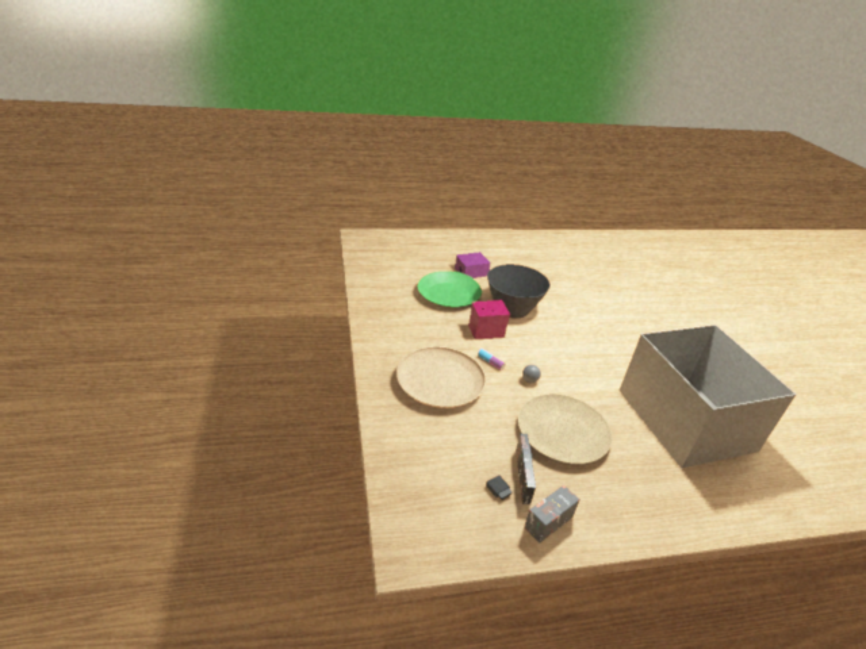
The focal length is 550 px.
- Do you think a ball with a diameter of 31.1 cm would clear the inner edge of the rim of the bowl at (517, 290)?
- No.
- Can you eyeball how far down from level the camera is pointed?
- Roughly 36°.
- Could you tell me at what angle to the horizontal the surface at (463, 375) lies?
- Roughly 1°.
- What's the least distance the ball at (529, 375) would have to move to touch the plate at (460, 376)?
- Roughly 7.9 cm.
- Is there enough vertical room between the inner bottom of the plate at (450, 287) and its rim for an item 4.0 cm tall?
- No.
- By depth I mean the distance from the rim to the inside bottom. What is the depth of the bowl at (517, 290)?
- Roughly 7.8 cm.
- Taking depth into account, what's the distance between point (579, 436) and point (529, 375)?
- Roughly 16.0 cm.
